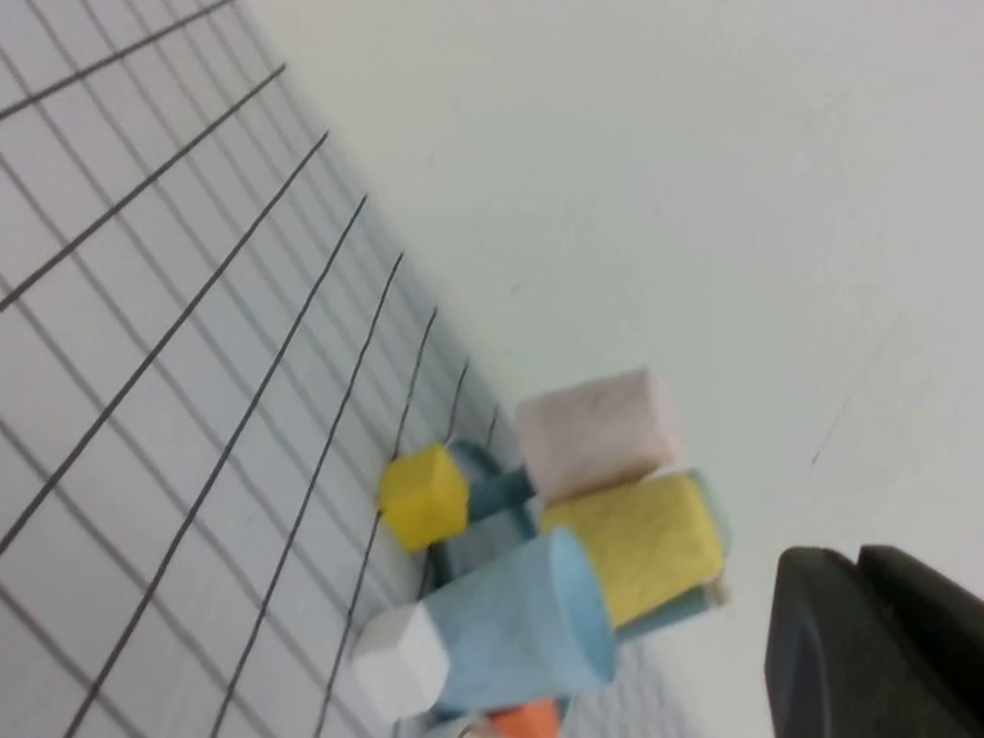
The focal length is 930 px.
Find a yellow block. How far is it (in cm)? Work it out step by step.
Position in the image: (651, 538)
Edge pixels: (594, 562), (705, 506)
Apparent span = √((705 − 594)² + (562 − 506)²) = 124 px
Physical span ≈ 6.7 cm
Depth = focal length × physical span ÷ apparent span = 930 × 6.7 ÷ 124 = 50.2 cm
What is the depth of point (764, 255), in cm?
67.4
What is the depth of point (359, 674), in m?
0.408
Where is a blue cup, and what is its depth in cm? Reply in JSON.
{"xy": [525, 629], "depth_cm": 42.8}
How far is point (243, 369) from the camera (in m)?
0.427
